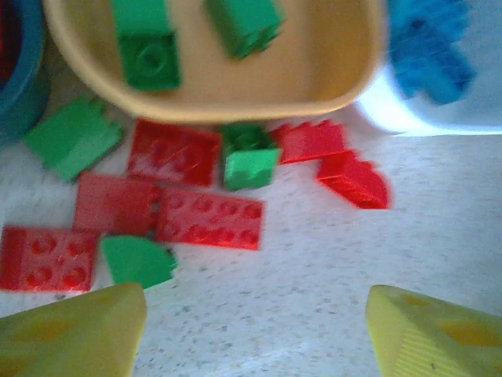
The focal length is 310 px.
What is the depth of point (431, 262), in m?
0.265
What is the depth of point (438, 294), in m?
0.266
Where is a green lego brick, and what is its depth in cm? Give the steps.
Location: (77, 135)
Endpoints: (43, 161), (103, 114)
Size in the image = √((103 - 43)² + (161 - 114)²) = 76 px
True size ≈ 3.9 cm
Depth = focal length × true size / size in the image = 310 × 3.9 / 76 = 15.9 cm
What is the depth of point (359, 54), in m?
0.174
